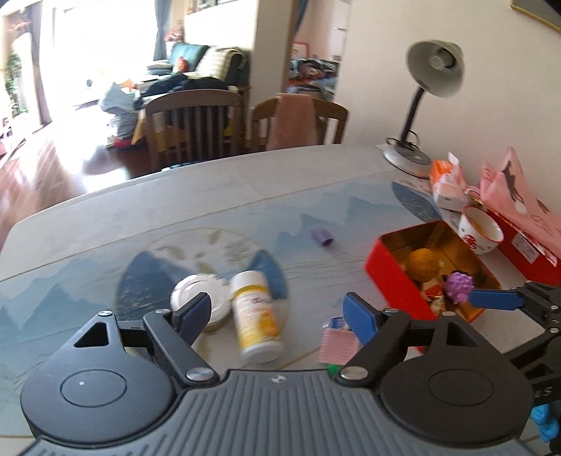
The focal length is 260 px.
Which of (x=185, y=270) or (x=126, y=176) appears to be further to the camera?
(x=126, y=176)

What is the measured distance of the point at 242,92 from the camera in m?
1.821

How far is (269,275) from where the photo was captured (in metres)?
0.369

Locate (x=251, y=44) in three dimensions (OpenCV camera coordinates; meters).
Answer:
(-0.202, -1.457, 1.632)

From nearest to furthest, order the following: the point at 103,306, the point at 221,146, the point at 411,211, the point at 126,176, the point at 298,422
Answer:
the point at 298,422, the point at 103,306, the point at 411,211, the point at 221,146, the point at 126,176

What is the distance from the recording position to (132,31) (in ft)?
9.006

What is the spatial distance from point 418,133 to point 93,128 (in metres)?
3.148

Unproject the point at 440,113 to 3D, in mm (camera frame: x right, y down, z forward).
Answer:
(570, -421, 718)

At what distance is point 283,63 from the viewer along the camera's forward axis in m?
1.838

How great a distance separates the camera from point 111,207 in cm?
43.5

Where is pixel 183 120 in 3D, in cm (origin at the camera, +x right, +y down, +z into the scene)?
(-42.8, -51.6, 106.0)

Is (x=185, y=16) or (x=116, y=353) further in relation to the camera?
(x=185, y=16)

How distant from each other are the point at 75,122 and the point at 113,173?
1234 millimetres

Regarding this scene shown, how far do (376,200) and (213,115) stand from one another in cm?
87.9

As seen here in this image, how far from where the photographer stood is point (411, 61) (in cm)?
43.7

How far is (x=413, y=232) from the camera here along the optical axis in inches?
15.78

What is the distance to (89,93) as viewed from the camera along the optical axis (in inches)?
86.43

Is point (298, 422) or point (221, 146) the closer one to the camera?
point (298, 422)

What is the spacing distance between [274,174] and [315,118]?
0.621 metres

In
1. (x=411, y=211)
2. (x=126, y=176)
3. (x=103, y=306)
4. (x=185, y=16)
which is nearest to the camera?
(x=103, y=306)

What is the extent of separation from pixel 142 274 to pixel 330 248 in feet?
0.964

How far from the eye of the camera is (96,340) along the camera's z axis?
7.7 cm

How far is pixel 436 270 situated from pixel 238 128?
1.049 meters
